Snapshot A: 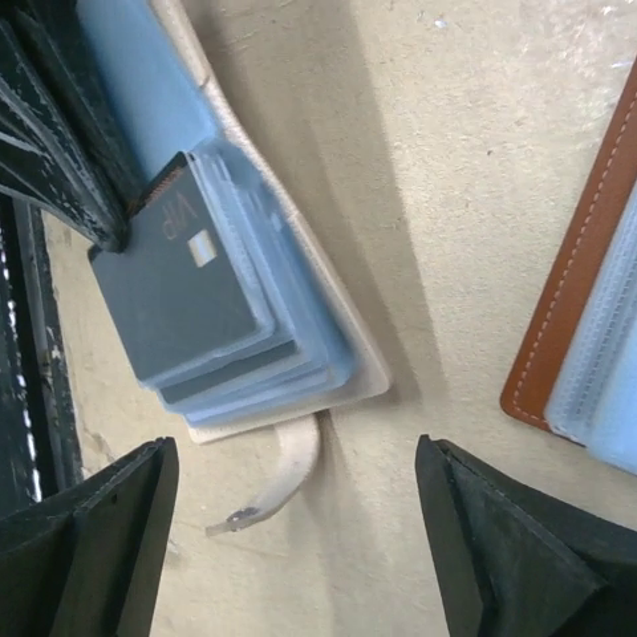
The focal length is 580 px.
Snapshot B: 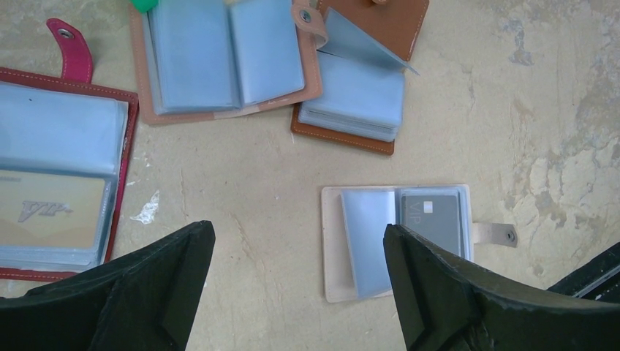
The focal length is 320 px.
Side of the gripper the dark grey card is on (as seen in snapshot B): right
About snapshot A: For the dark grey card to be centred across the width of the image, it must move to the right.
